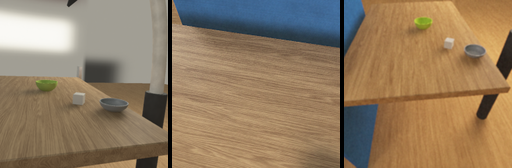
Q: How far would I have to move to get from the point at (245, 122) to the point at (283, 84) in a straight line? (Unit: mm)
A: About 122 mm apart.
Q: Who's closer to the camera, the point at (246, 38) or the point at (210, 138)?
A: The point at (210, 138) sits closer.
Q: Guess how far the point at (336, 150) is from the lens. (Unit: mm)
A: Its depth is about 479 mm.
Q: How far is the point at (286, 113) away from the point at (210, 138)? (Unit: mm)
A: My estimate is 166 mm.
